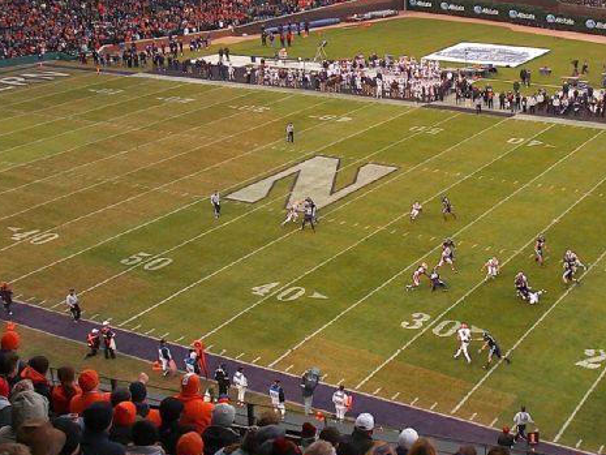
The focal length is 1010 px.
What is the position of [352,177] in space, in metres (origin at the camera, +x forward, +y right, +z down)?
(40.11, 1.99, -1.96)

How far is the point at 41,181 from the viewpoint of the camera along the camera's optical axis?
4127cm

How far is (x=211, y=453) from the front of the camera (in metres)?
11.1

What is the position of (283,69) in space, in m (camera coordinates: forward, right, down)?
(59.31, -1.07, -9.19)

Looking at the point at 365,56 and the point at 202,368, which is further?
the point at 365,56

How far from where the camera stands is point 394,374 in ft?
82.3

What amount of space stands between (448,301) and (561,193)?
1065cm

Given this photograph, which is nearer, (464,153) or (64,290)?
(64,290)

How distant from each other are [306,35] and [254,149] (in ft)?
102

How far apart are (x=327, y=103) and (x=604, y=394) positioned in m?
31.8

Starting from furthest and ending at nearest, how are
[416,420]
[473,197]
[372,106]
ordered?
[372,106], [473,197], [416,420]

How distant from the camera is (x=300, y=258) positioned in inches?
1279

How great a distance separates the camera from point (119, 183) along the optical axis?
4081cm

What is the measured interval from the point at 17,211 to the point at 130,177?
4.87 meters

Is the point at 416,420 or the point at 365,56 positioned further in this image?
the point at 365,56

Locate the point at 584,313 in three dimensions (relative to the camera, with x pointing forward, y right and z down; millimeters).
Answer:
(27567, 7837, 2441)

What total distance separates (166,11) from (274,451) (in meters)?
68.2

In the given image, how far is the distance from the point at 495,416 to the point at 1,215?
70.1 ft

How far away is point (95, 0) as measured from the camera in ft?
238

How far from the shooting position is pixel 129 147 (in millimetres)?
45595

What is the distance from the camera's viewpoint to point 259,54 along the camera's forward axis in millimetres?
66398

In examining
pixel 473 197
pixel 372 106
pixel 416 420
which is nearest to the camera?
pixel 416 420

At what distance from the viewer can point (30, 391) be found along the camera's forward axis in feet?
35.4
